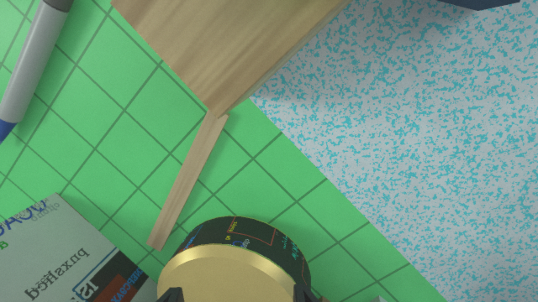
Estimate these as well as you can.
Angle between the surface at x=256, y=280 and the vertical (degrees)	90
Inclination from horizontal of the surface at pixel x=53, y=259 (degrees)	90
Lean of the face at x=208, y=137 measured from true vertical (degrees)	90
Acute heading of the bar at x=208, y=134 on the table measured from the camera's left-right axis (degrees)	61
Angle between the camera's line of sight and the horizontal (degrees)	67
